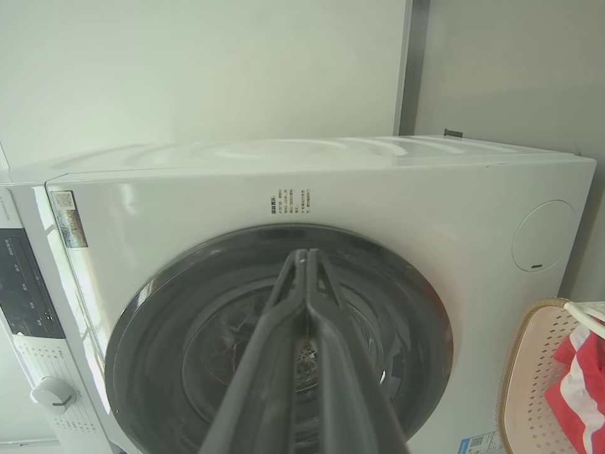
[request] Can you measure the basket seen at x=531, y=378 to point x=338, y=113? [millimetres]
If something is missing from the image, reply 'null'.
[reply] About 758 millimetres
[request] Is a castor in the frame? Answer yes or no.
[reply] No
